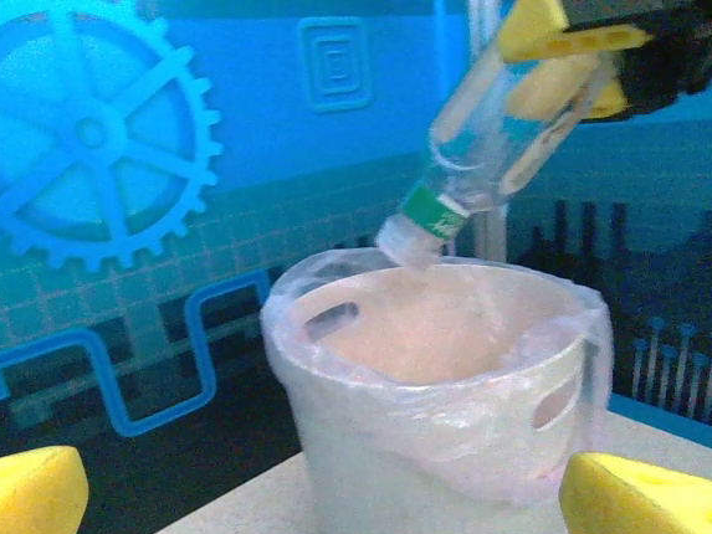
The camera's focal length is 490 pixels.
* **forward gripper travel left to the small bottle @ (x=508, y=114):** 21.3 cm
* **claw alignment to the small bottle:** Right: 10.1 cm, up: 4.2 cm
